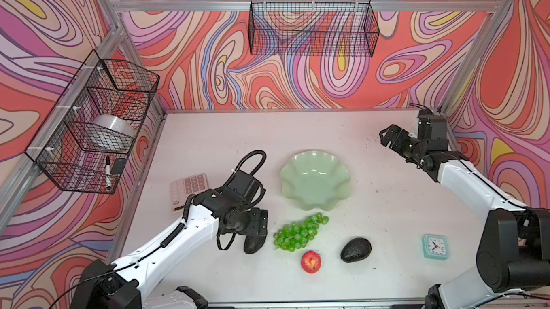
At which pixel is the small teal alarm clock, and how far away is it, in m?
(435, 246), 0.858 m
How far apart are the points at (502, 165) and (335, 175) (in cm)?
52.9
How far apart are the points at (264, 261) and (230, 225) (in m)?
0.308
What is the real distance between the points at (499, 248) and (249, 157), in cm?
49.5
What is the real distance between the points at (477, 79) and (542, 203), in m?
0.478
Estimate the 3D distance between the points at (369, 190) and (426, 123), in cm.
35.7
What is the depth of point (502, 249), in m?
0.455
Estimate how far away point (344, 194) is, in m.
0.975
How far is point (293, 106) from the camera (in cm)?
127.0
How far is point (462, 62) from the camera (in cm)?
111.1
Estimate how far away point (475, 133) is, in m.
1.083
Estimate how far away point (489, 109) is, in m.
1.008
